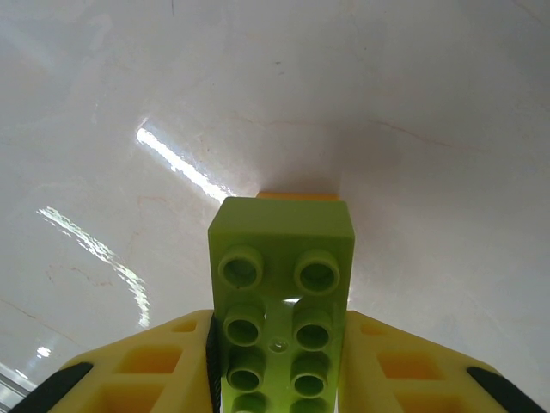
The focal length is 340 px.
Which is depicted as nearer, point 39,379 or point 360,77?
point 360,77

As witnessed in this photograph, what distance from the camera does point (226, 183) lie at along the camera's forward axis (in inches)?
5.28

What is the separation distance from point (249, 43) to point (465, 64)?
2.71 inches

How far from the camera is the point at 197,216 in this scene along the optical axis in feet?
0.467

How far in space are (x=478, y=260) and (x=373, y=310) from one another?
4.6 centimetres

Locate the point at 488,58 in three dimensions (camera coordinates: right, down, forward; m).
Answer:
(0.066, -0.045, 0.102)

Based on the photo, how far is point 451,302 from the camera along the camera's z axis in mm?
138

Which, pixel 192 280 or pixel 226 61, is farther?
pixel 192 280

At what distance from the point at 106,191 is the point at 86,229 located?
0.025m

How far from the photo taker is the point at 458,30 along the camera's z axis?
10.1 cm

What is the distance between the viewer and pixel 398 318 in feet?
0.479

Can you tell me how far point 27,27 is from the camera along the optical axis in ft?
0.403

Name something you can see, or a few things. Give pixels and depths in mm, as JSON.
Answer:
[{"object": "lime green studded plastic brick", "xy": [281, 284], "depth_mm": 76}]

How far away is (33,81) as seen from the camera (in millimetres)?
131

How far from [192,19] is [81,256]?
12.0 cm

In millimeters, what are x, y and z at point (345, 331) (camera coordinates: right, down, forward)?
(17, 29, 79)

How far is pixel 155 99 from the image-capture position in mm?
125

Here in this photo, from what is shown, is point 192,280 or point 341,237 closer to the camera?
point 341,237
